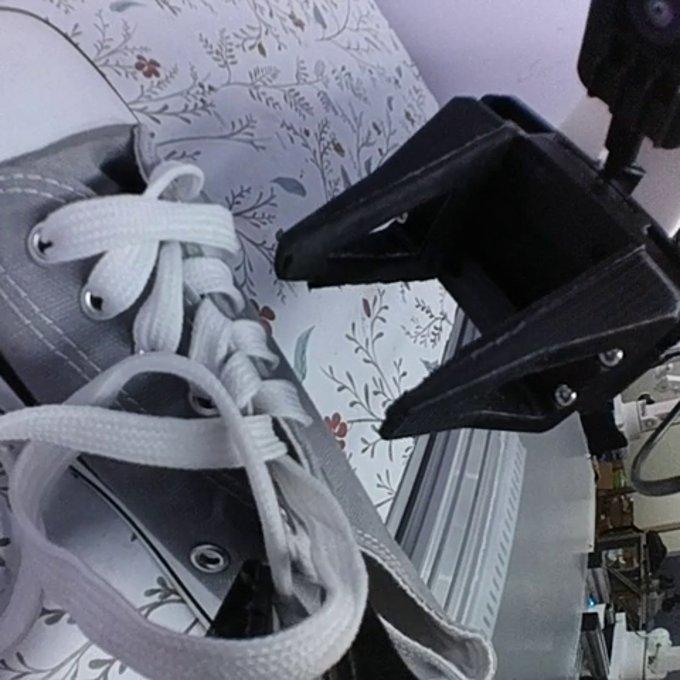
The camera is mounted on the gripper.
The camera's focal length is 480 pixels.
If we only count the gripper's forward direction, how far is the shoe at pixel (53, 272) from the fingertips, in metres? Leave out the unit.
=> 0.022
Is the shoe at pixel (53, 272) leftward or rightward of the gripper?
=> left
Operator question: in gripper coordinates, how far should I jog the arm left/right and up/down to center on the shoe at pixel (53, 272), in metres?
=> 0.049 to the left, 0.060 up
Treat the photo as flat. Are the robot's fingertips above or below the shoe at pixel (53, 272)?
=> below
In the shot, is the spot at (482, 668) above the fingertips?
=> no
